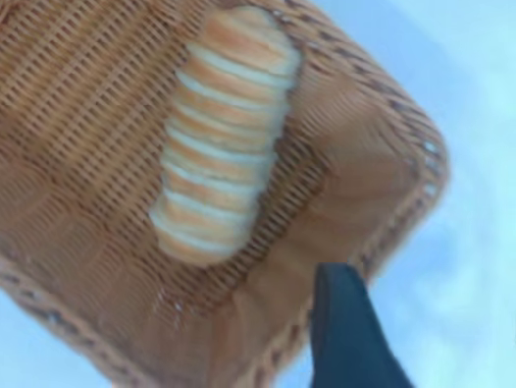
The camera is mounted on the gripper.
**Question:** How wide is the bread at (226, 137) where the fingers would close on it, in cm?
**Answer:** about 6 cm

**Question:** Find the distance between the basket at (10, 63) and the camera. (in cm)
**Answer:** about 38 cm

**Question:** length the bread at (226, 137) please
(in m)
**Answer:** about 0.15 m

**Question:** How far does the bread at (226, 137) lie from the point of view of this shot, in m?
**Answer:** about 0.31 m

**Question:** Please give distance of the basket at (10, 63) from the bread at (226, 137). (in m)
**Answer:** about 0.16 m

